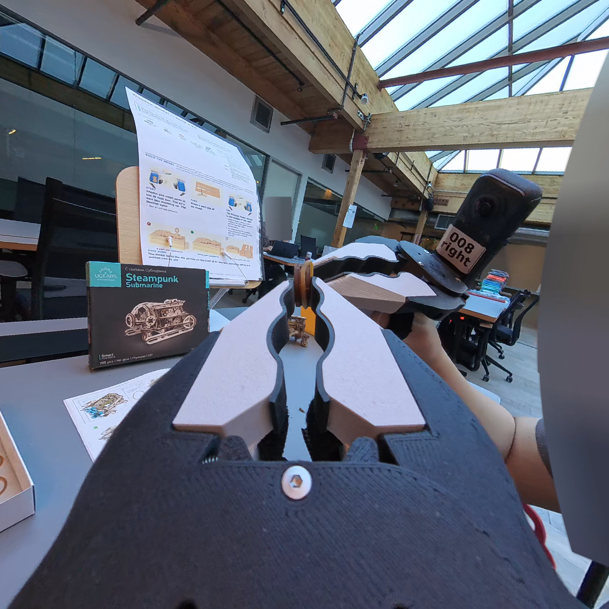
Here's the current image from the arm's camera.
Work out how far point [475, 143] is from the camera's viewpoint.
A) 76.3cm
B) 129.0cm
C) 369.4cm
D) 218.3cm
C
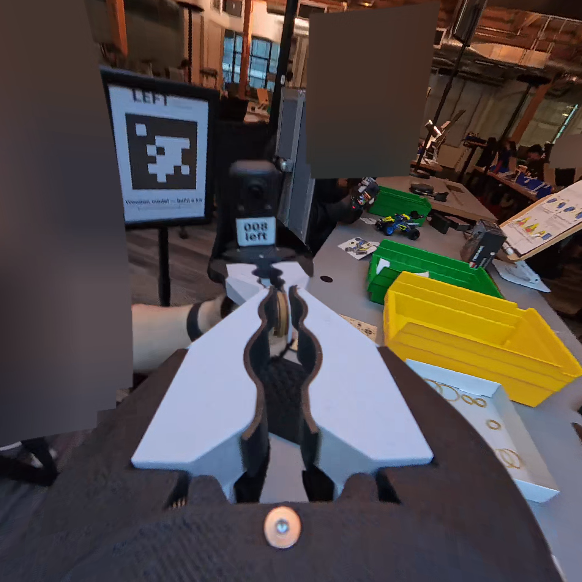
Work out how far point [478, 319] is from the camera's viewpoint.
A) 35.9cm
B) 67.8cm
B
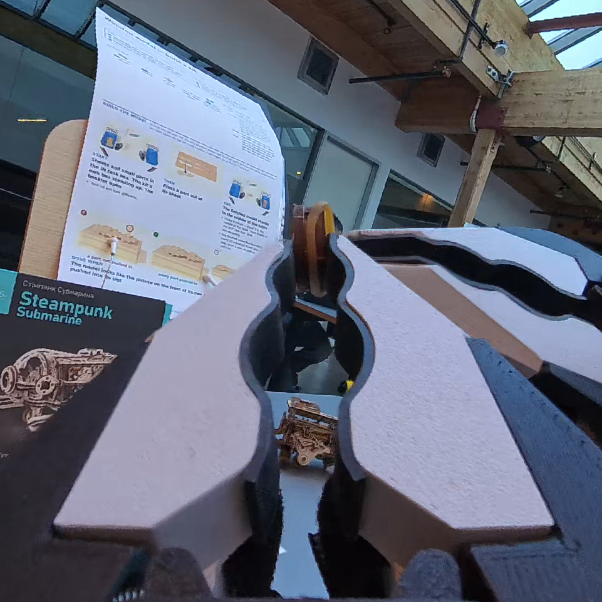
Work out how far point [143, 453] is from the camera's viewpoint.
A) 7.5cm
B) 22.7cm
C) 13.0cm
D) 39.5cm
A
